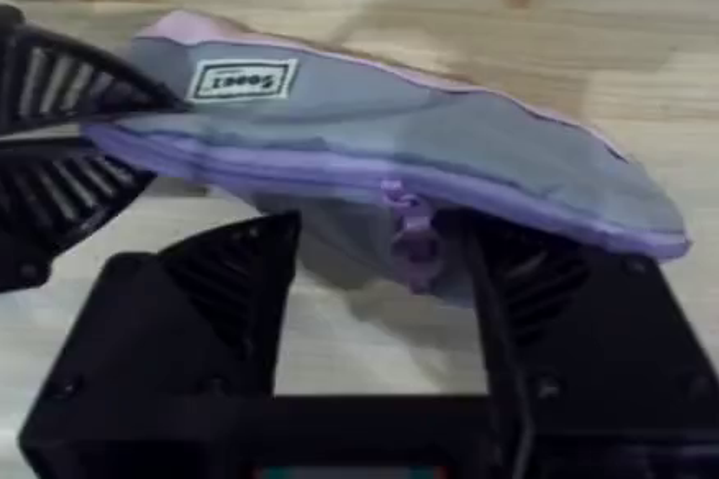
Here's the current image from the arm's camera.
The object referred to as the small white label is roughly 3.7 cm long.
